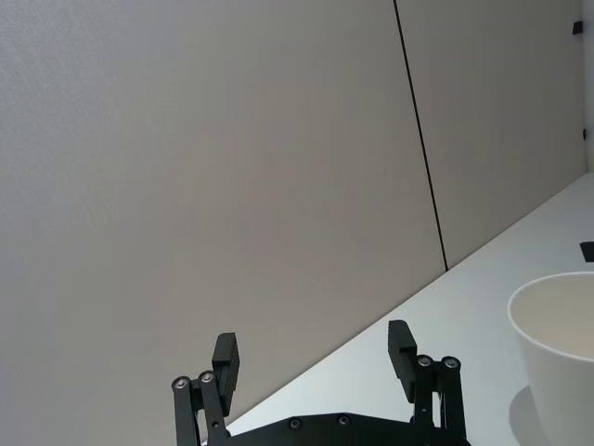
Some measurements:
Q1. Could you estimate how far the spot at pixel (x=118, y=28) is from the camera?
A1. Estimated at 27.8 cm.

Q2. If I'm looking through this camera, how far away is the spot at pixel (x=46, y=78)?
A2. The camera is 25.9 cm from the spot at pixel (x=46, y=78).

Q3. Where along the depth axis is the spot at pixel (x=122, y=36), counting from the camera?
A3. 28.0 cm.

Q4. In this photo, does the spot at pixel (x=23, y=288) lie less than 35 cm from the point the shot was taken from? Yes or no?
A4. Yes

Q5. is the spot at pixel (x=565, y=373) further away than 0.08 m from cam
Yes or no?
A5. Yes

